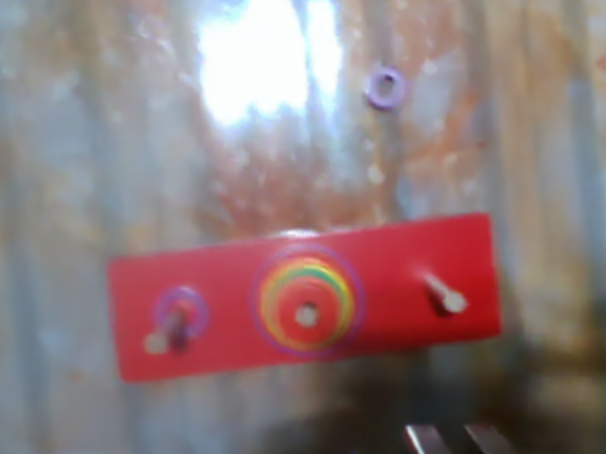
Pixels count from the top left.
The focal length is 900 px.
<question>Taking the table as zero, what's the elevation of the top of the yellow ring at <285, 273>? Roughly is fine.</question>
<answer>49mm.</answer>
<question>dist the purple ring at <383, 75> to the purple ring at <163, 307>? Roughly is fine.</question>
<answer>148mm.</answer>
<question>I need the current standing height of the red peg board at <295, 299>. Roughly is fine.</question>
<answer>64mm.</answer>
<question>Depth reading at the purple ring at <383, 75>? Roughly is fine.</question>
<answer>419mm.</answer>
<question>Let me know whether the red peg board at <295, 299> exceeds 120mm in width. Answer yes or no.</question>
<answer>No.</answer>
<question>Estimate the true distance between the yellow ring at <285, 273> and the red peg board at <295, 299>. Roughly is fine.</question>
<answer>16mm.</answer>
